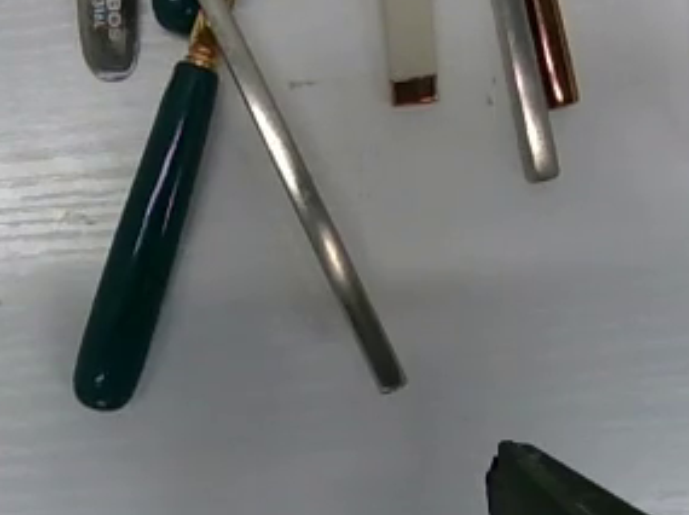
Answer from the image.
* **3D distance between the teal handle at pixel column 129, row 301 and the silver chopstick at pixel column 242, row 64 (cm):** 6.0
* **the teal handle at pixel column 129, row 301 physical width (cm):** 1.4
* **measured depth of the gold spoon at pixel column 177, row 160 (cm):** 21.3
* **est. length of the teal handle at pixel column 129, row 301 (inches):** 3.2
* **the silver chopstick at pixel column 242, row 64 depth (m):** 0.215
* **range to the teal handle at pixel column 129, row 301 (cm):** 21.8
